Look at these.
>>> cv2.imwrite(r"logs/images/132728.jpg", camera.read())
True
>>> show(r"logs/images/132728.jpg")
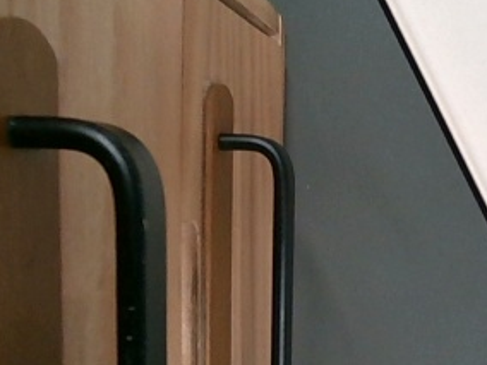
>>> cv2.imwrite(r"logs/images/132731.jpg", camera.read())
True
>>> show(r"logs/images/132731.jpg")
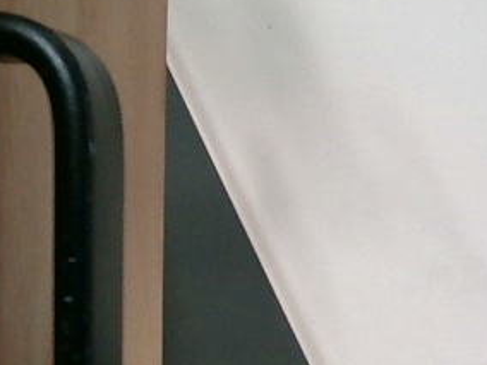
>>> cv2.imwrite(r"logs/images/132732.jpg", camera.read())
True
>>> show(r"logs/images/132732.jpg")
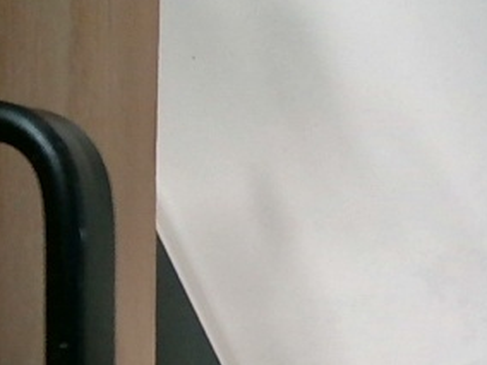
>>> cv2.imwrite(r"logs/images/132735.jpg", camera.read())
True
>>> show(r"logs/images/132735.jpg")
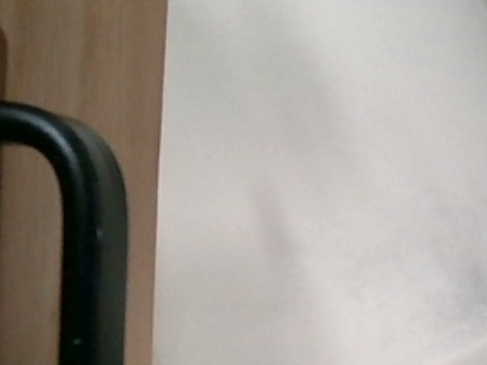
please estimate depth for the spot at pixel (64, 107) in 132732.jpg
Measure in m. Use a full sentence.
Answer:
Measured from the camera, the spot at pixel (64, 107) in 132732.jpg is 0.178 metres away.
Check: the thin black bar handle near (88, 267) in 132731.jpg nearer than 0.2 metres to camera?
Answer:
yep
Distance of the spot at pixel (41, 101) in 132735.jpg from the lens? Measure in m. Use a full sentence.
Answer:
From where the picture was taken, the spot at pixel (41, 101) in 132735.jpg is about 0.167 metres away.
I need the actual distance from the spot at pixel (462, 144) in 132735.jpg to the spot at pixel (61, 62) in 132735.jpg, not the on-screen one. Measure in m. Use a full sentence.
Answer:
The direct distance between the spot at pixel (462, 144) in 132735.jpg and the spot at pixel (61, 62) in 132735.jpg works out to 0.233 metres.
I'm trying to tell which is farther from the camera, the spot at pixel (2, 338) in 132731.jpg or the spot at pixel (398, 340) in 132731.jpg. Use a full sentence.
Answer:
Checking the spot at pixel (2, 338) in 132731.jpg against the spot at pixel (398, 340) in 132731.jpg, the farther from the camera turns out to be the spot at pixel (398, 340) in 132731.jpg.
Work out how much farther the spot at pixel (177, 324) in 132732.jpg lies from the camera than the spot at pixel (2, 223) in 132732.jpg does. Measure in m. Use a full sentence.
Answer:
Taking the spot at pixel (2, 223) in 132732.jpg as the reference, the spot at pixel (177, 324) in 132732.jpg is farther away by 0.240 metres.
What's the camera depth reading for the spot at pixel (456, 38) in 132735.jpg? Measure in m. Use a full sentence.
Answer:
Looking through the camera, the spot at pixel (456, 38) in 132735.jpg is about 0.349 metres away.
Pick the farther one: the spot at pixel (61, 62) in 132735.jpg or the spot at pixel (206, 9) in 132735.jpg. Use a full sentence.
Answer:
When the spot at pixel (61, 62) in 132735.jpg and the spot at pixel (206, 9) in 132735.jpg are compared by camera distance, the farther is the spot at pixel (206, 9) in 132735.jpg.
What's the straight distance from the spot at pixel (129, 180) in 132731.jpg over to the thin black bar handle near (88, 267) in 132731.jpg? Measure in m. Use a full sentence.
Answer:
Between the spot at pixel (129, 180) in 132731.jpg and the thin black bar handle near (88, 267) in 132731.jpg, the distance is 0.091 metres.
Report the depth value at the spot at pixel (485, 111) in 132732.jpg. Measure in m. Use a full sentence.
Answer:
The range from the camera to the spot at pixel (485, 111) in 132732.jpg is 0.338 metres.
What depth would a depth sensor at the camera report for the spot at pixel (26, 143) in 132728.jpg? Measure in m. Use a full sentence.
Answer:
In camera coordinates, the spot at pixel (26, 143) in 132728.jpg has a depth of 0.153 metres.
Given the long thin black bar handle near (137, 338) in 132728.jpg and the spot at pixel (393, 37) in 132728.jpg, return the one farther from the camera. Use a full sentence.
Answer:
Looking at the long thin black bar handle near (137, 338) in 132728.jpg and the spot at pixel (393, 37) in 132728.jpg, the one further back is the spot at pixel (393, 37) in 132728.jpg.
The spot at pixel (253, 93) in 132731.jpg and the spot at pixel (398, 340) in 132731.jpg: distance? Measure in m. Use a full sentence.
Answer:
Between the spot at pixel (253, 93) in 132731.jpg and the spot at pixel (398, 340) in 132731.jpg, the distance is 0.161 metres.
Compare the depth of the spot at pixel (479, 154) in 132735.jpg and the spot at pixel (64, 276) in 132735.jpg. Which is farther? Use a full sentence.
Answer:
Depth comparison of the spot at pixel (479, 154) in 132735.jpg and the spot at pixel (64, 276) in 132735.jpg: the farther is the spot at pixel (479, 154) in 132735.jpg.
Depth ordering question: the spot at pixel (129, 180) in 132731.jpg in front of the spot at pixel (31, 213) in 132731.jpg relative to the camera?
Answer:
nope
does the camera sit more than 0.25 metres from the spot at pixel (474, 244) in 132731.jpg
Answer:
yep
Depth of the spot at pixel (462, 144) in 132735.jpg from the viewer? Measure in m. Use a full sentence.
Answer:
From where the picture was taken, the spot at pixel (462, 144) in 132735.jpg is about 0.345 metres away.
